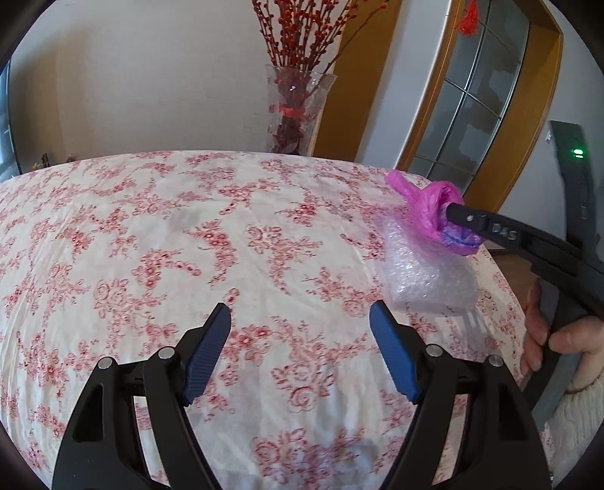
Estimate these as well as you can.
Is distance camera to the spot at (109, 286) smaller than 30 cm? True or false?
true

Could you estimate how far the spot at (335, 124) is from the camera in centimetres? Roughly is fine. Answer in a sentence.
From the lens, the spot at (335, 124) is about 71 cm away.

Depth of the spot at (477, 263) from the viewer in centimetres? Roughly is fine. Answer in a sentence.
In camera coordinates, the spot at (477, 263) has a depth of 26 cm.

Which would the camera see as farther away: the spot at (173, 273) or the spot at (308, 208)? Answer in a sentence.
Of the spot at (173, 273) and the spot at (308, 208), the one farther from the camera is the spot at (308, 208).

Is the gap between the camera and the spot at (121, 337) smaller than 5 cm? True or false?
false

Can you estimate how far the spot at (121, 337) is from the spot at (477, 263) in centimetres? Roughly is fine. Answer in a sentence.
A string stretched from the spot at (477, 263) to the spot at (121, 337) would measure 41 cm.

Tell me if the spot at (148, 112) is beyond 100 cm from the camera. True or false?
false

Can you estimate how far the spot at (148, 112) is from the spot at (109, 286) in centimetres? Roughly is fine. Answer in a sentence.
distance from the spot at (109, 286) to the spot at (148, 112) is roughly 72 cm

